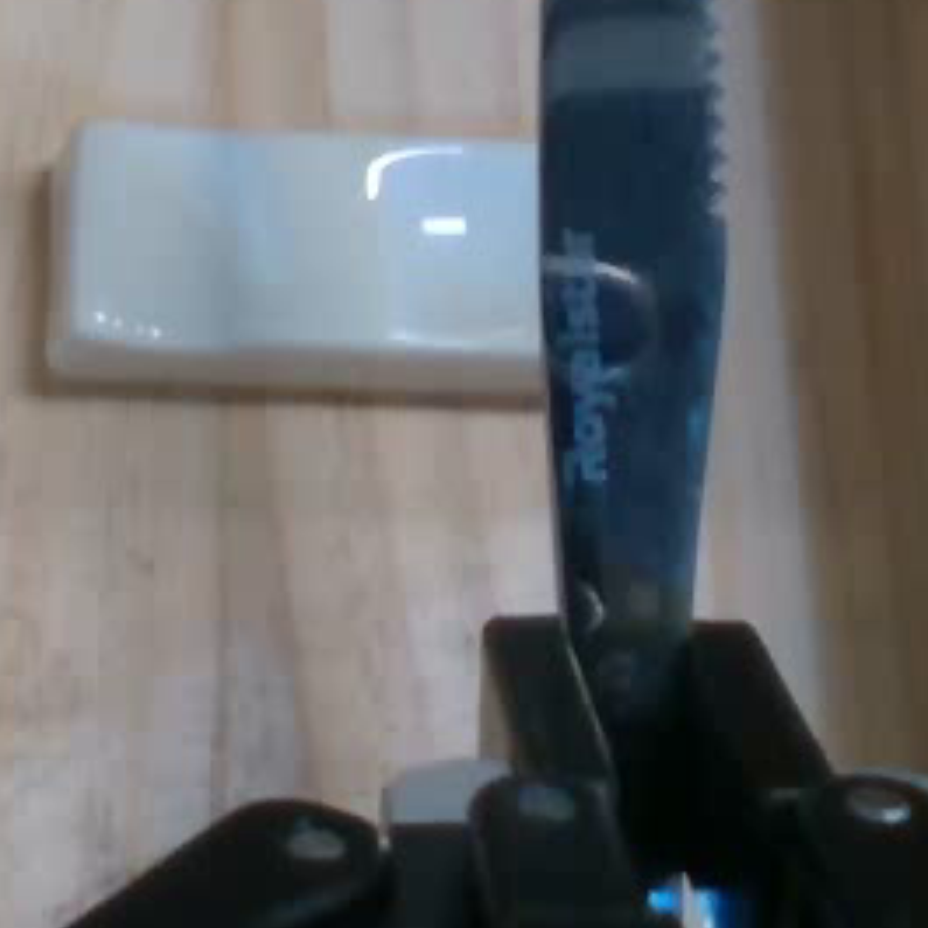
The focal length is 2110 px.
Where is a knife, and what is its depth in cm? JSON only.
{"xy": [635, 225], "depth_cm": 17.9}
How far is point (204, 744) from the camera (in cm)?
26.6
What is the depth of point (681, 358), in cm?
17.9
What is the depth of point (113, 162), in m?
0.27
